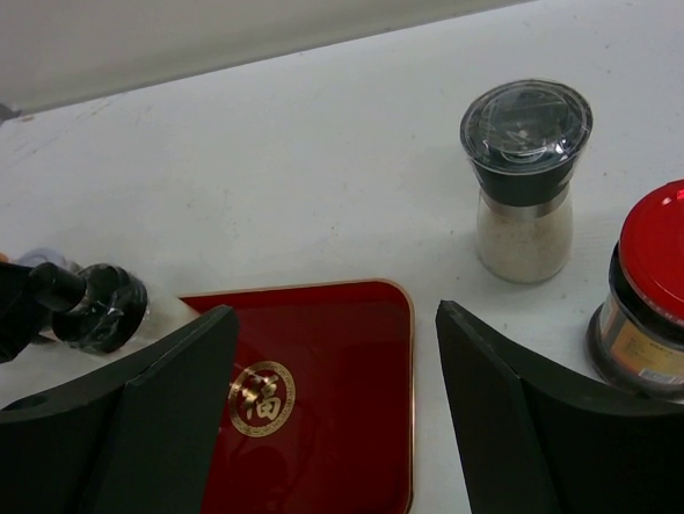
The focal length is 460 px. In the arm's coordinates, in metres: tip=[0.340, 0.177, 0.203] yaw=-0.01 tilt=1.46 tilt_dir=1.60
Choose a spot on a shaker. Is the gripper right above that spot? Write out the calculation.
Shaker: at (525, 131)
Spot straight below the gripper: (436, 429)
Error right in the picture ≈ 0.081 m
Error up in the picture ≈ 0.105 m
Picture right, in the arm's axes = (cos(yaw), sin(yaw)) = (cos(-0.01), sin(-0.01)) = (1.000, -0.010)
Picture up, in the arm's axes = (-sin(yaw), cos(yaw)) = (0.010, 1.000)
Move = error right · picture right + error up · picture up = 0.081 · (1.000, -0.010) + 0.105 · (0.010, 1.000) = (0.082, 0.104) m
Goal = tip + move = (0.340, 0.177) + (0.082, 0.104) = (0.422, 0.281) m
Length of the move = √(0.082² + 0.104²) = 0.132 m
Lined up (within 0.02 m)? 0.132 ≥ 0.02, so no
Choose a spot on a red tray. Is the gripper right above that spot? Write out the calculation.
Red tray: at (314, 454)
Spot straight below the gripper: (436, 429)
Error right in the picture ≈ -0.083 m
Error up in the picture ≈ -0.010 m
Picture right, in the arm's axes = (cos(yaw), sin(yaw)) = (cos(-0.01), sin(-0.01)) = (1.000, -0.010)
Picture up, in the arm's axes = (-sin(yaw), cos(yaw)) = (0.010, 1.000)
Move = error right · picture right + error up · picture up = -0.083 · (1.000, -0.010) + (-0.010) · (0.010, 1.000) = (-0.083, -0.009) m
Goal = tip + move = (0.340, 0.177) + (-0.083, -0.009) = (0.257, 0.168) m
Length of the move = √((-0.083)² + (-0.009)²) = 0.083 m
Lined up (within 0.02 m)? 0.083 ≥ 0.02, so no
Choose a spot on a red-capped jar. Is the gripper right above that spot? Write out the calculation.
Red-capped jar: at (654, 334)
Spot straight below the gripper: (436, 429)
Error right in the picture ≈ 0.109 m
Error up in the picture ≈ 0.005 m
Picture right, in the arm's axes = (cos(yaw), sin(yaw)) = (cos(-0.01), sin(-0.01)) = (1.000, -0.010)
Picture up, in the arm's axes = (-sin(yaw), cos(yaw)) = (0.010, 1.000)
Move = error right · picture right + error up · picture up = 0.109 · (1.000, -0.010) + 0.005 · (0.010, 1.000) = (0.109, 0.004) m
Goal = tip + move = (0.340, 0.177) + (0.109, 0.004) = (0.449, 0.181) m
Length of the move = √(0.109² + 0.004²) = 0.109 m
Lined up (within 0.02 m)? 0.109 ≥ 0.02, so no
